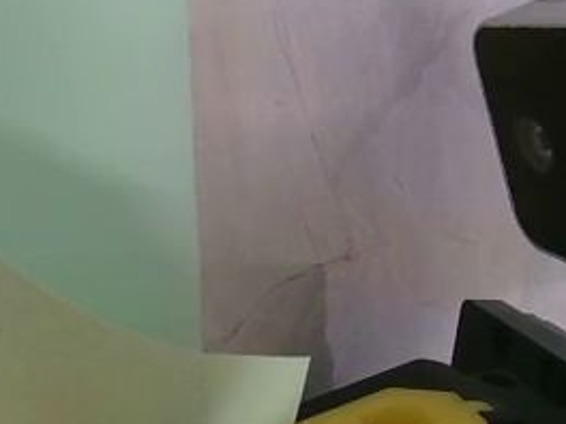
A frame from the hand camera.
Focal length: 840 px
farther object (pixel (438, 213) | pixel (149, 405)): pixel (438, 213)
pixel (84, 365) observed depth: 11 cm
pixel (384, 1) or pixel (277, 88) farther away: pixel (384, 1)
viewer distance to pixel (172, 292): 13 cm
